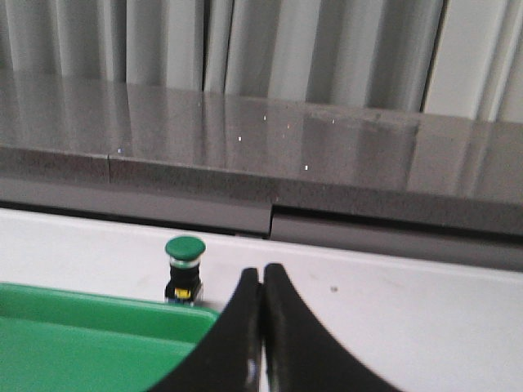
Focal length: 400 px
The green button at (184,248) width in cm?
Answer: 3.7 cm.
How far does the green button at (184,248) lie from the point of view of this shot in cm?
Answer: 38.1 cm.
